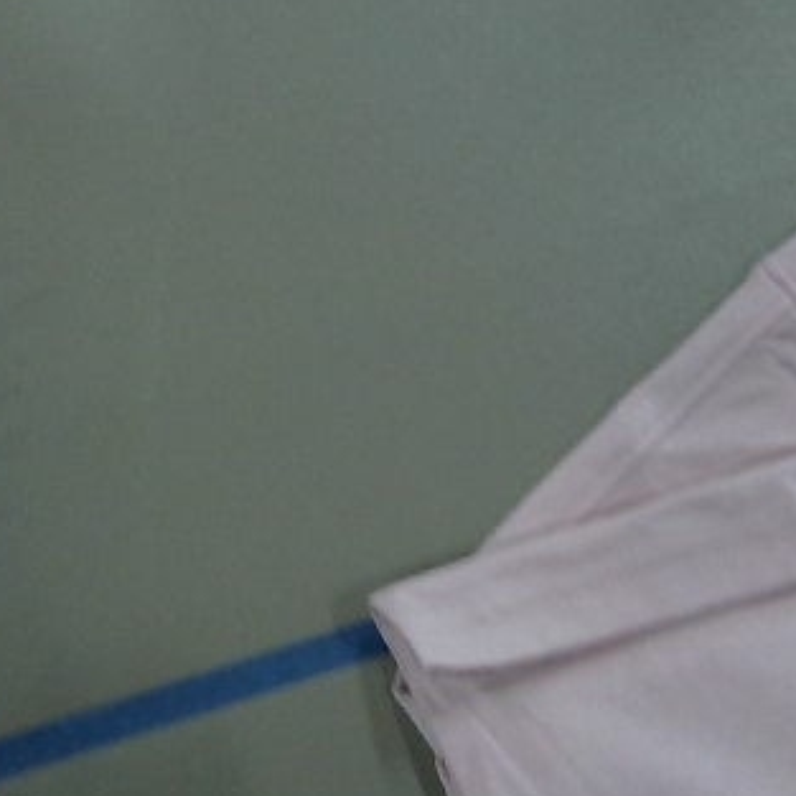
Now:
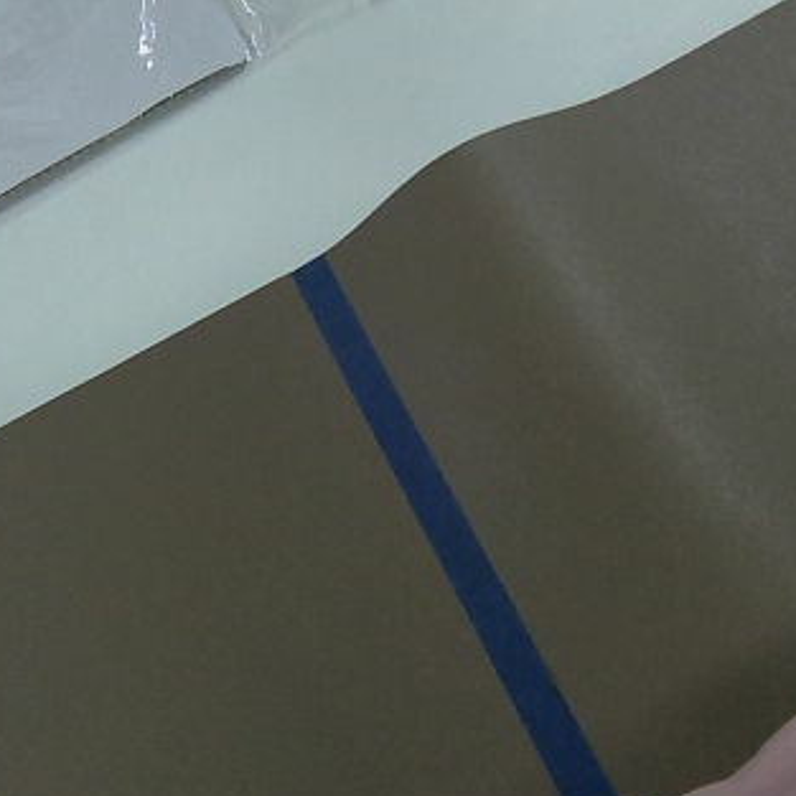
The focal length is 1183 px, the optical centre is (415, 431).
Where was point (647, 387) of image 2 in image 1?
out of view
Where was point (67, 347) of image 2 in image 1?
out of view
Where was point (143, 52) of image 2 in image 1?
out of view
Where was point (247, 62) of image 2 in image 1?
out of view
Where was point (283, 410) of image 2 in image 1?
out of view
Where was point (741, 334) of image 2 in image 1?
out of view
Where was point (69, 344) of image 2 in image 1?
out of view
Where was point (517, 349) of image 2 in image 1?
out of view
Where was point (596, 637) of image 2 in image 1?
out of view
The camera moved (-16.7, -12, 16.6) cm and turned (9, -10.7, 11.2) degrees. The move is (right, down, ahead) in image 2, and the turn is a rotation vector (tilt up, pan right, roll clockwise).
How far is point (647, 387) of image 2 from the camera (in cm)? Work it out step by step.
In image 1: out of view, so can't triangulate
Depth ≈ 27.3 cm
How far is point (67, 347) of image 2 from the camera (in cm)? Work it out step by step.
In image 1: out of view, so can't triangulate
Depth ≈ 45.8 cm
